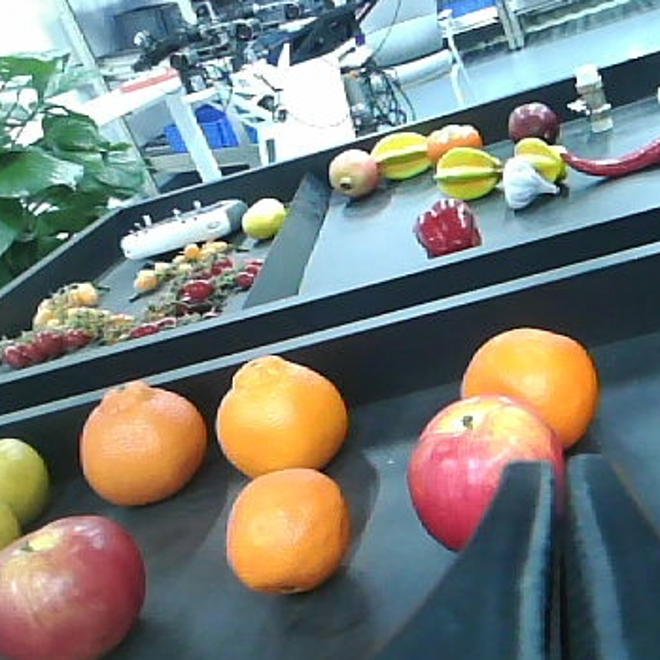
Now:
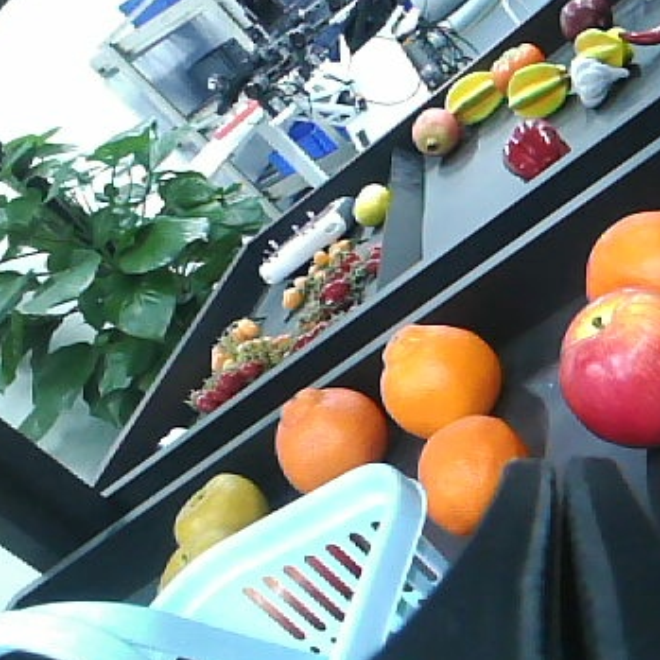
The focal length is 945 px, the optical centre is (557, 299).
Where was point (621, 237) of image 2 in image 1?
[512, 345]
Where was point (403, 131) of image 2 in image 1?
[321, 160]
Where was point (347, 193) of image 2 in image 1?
[242, 198]
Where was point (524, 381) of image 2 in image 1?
[366, 448]
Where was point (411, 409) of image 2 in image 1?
[242, 440]
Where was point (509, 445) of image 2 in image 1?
[335, 510]
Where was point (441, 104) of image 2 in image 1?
[368, 150]
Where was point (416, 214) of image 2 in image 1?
[307, 245]
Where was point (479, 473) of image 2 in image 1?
[295, 530]
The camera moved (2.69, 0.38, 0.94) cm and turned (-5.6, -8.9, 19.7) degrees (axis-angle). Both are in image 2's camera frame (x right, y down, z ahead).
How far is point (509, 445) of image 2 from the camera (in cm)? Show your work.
In image 1: (335, 510)
Lens distortion: small
With the camera's turn undone = (335, 510) rotated by (5.6, 8.9, -19.7) degrees = (551, 449)
Disparity in x = 551 − 509 = 42 px
Pixels from centre = 551 − 557 = -6 px
Depth = (focal length × move right − pixels from centre × move ahead) / disparity = (945 × 2.69 − (-6) × 0.94) / 42 = (2542.05 − (-5.64)) / 42 = 2547.69 / 42 = 60.7 cm
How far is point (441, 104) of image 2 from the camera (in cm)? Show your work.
In image 1: (368, 150)
Lens distortion: small
With the camera's turn undone = (368, 150) rotated by (5.6, 8.9, -19.7) degrees = (458, 108)
Disparity in x = 458 − 441 = 17 px
Pixels from centre = 458 − 557 = -99 px
Depth = (focal length × move right − pixels from centre × move ahead) / disparity = (945 × 2.69 − (-99) × 0.94) / 17 = (2542.05 − (-93.06)) / 17 = 2635.11 / 17 = 155.0 cm
